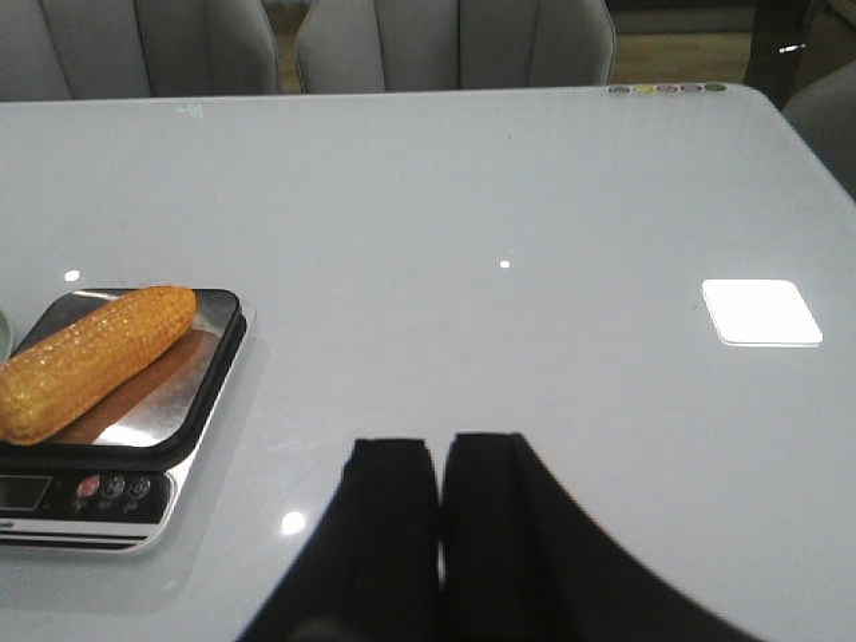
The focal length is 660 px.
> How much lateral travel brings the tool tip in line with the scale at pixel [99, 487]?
7.2in to the left.
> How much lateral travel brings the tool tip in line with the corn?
8.2in to the left.
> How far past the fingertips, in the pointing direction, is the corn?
Roughly 8.9in.
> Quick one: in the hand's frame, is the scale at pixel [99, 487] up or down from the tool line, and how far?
5.9in down.
